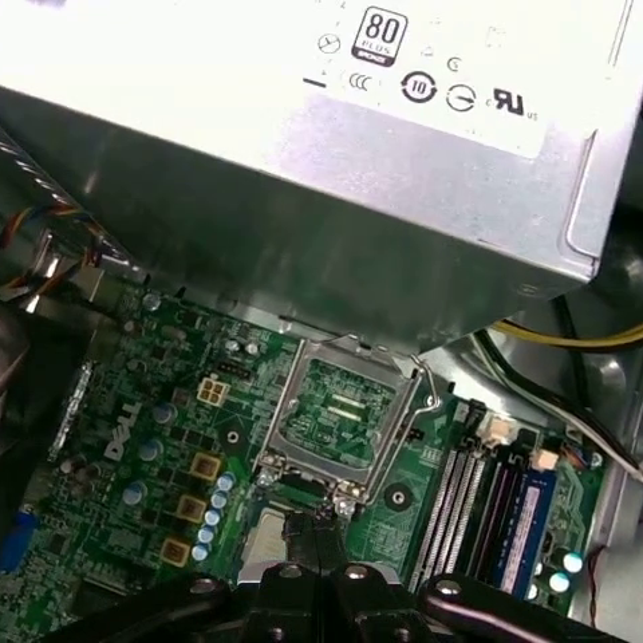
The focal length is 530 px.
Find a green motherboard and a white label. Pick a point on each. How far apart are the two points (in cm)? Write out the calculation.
Green motherboard: pixel (152, 489), depth: about 22.6 cm
White label: pixel (456, 67), depth: about 10.1 cm
Offset across the image: about 14.9 cm
Depth offset = 22.6 - 10.1 = 12.5 cm
Total distance = sqrt(offset across the image^2 + depth offset^2) = sqrt(14.9^2 + 12.5^2) = 19.4 cm
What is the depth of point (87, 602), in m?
0.218
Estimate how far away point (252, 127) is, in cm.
10.0
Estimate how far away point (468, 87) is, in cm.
10.0
